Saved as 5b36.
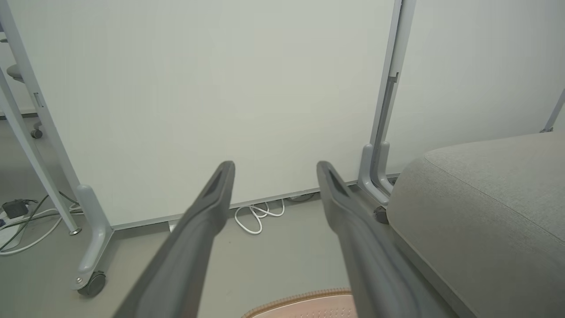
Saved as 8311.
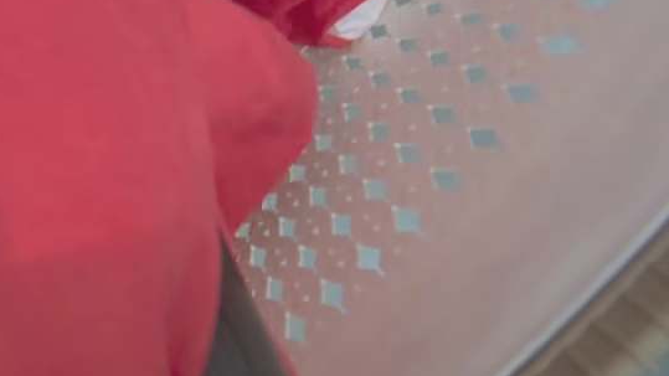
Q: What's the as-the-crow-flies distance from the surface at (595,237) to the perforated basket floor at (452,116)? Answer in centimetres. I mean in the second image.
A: Just about 3.9 cm.
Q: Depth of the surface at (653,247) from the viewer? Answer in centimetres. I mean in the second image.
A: About 9.7 cm from the camera.
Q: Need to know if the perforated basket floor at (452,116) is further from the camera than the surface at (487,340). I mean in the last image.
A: Yep
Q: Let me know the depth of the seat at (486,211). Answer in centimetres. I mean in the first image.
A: Around 38.3 cm.
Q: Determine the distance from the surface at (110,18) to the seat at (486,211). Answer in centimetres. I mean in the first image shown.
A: The distance is about 88.0 cm.
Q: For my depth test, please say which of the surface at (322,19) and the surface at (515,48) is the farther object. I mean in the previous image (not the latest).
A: Probably the surface at (515,48).
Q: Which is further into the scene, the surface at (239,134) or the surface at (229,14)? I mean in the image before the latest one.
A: The surface at (239,134) lies farther out.
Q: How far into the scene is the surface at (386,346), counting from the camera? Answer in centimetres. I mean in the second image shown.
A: The depth is 11.9 cm.
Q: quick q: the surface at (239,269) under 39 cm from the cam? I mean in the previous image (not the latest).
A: Nope
